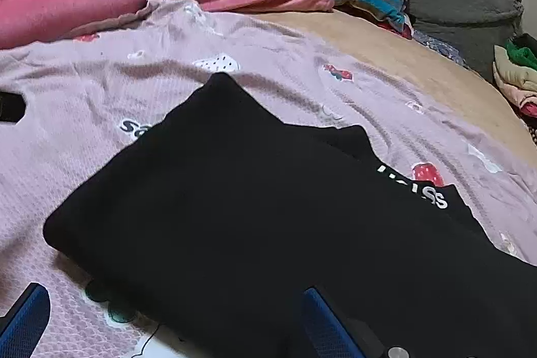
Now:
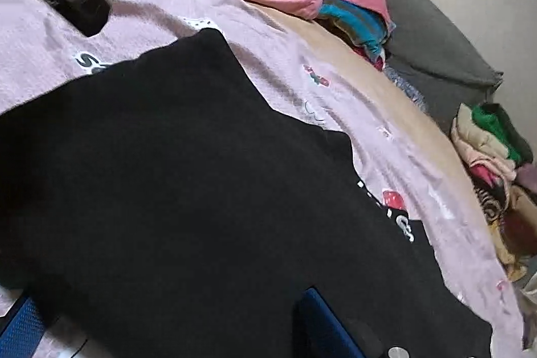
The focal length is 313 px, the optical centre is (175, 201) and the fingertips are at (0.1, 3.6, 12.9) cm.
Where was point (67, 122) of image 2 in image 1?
[123, 184]
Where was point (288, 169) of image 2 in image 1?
[298, 178]
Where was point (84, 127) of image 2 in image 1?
[134, 186]
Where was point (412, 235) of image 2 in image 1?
[445, 201]
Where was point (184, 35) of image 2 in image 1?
[201, 81]
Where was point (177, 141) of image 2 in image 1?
[202, 180]
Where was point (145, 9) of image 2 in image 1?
[165, 66]
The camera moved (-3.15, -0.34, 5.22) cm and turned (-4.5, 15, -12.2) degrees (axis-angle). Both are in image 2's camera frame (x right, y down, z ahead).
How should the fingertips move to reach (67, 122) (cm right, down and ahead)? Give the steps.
Same point in image 1: (123, 184)
Lens distortion: too large to triangulate
Estimated depth ≈ 12.7 cm
Right of the camera ≈ -4.7 cm
Down from the camera ≈ -3.4 cm
Offset = (right, down, depth) - fingertips = (-4.7, -3.4, 12.7) - (0.1, 3.6, 12.9) = (-4.8, -7.0, -0.2) cm
Would the fingertips close on that exact spot? no
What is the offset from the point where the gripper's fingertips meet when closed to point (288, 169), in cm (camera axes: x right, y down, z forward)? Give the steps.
Same point in image 1: (298, 178)
Lens distortion: small
Without the rotation = (298, 178) rotated by (4.5, -15, 12.2) degrees = (216, 172)
Disparity in x = 216 - 288 = -72 px
Pixels from centre = 216 - 175 = 41 px
Depth = (focal length * move right - pixels from centre * move ahead) / disparity = (313 * (-3.15) - 41 * 5.22) / (-72) = (-985.95 - 214.02) / (-72) = -1199.97 / (-72) = 16.7 cm
Right of the camera ≈ 6.4 cm
Down from the camera ≈ -1.8 cm
Offset = (right, down, depth) - fingertips = (6.4, -1.8, 16.7) - (0.1, 3.6, 12.9) = (6.3, -5.4, 3.8) cm
Would the fingertips close on that exact spot? no
